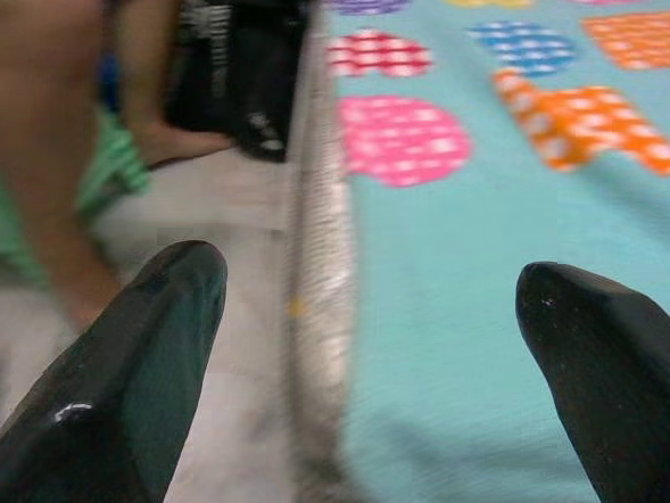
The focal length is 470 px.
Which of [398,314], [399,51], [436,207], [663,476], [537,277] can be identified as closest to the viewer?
[663,476]

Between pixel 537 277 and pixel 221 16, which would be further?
pixel 221 16

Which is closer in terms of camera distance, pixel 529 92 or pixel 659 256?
pixel 659 256

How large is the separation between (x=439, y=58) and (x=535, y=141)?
0.167 metres

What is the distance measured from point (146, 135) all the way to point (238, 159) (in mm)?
199

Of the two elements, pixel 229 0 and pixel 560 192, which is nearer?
pixel 560 192

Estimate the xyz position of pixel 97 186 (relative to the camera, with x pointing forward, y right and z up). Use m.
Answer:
(0.862, -0.443, 0.122)

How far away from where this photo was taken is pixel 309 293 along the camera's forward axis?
0.307 metres

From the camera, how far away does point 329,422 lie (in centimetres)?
24.3

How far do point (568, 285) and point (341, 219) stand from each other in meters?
0.257

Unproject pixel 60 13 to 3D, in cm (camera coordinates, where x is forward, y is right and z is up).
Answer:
(42.0, -25.0, 21.8)

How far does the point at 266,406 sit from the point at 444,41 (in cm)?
53.9

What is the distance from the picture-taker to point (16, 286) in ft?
2.818

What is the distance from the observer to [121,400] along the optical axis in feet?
0.192

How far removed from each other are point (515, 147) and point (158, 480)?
14.54 inches

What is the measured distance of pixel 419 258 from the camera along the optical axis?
297 mm

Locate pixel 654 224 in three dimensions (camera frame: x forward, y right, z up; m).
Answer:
(0.307, 0.216, 0.018)

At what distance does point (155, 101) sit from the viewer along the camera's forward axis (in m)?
0.901

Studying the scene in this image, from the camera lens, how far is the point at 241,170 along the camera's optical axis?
3.340ft

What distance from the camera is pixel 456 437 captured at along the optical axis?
231mm

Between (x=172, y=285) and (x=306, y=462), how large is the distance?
0.219 metres

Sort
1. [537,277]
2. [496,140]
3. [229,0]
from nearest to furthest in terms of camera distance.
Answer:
[537,277] → [496,140] → [229,0]

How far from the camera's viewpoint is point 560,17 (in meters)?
0.549
